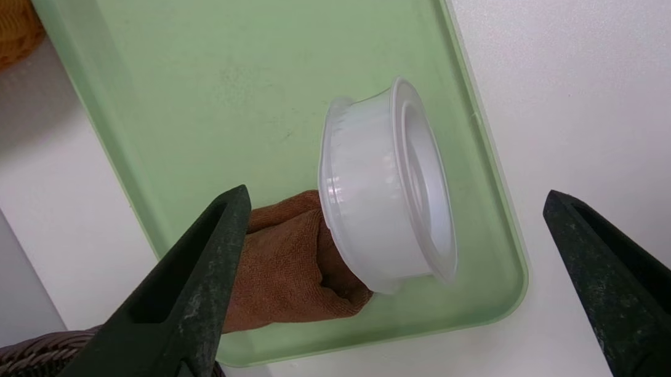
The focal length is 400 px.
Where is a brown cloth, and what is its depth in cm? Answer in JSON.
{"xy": [284, 266], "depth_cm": 22.3}
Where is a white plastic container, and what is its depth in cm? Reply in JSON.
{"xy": [383, 185], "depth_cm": 16.1}
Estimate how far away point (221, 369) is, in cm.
35.2
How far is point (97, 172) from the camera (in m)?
0.332
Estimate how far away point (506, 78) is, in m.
0.228
